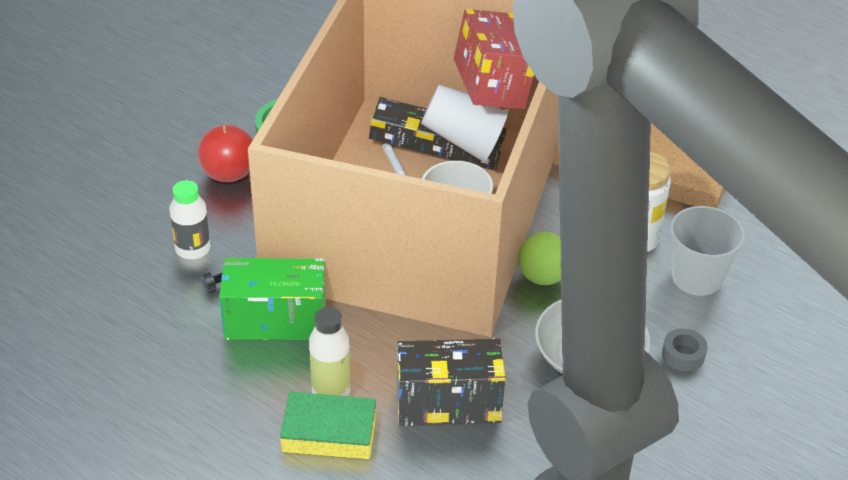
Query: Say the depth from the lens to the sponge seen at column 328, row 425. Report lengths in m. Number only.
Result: 1.55
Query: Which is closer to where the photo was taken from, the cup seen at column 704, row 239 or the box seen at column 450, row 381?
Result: box
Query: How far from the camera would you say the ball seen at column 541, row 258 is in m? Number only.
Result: 1.71
